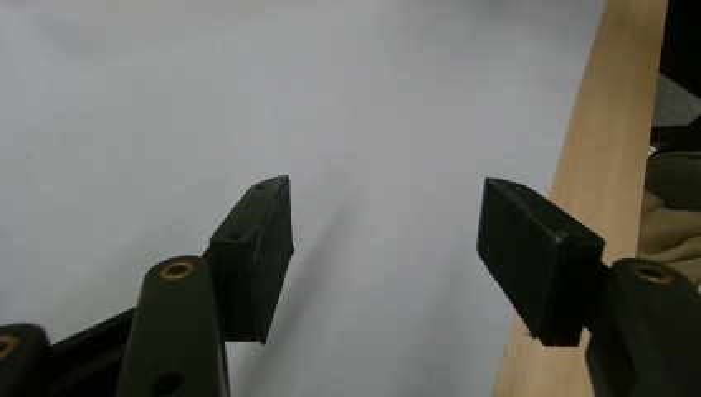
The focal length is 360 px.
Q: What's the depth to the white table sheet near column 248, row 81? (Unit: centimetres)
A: Around 18.4 centimetres
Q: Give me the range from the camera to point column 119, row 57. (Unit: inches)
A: Around 6.8 inches
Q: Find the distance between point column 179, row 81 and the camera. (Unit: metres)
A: Around 0.175 metres
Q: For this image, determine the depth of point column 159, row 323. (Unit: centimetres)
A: Around 5.6 centimetres
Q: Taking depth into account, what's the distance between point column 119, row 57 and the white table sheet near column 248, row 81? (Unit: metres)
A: Around 0.062 metres
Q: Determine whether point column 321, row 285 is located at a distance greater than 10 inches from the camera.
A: No
